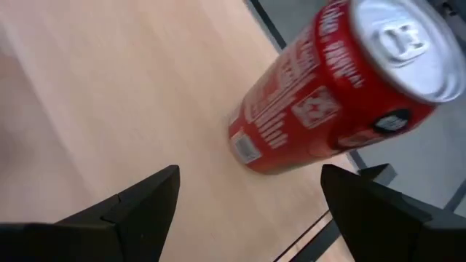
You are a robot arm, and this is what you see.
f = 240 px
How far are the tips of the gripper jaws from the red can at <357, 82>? About 5.7 centimeters.
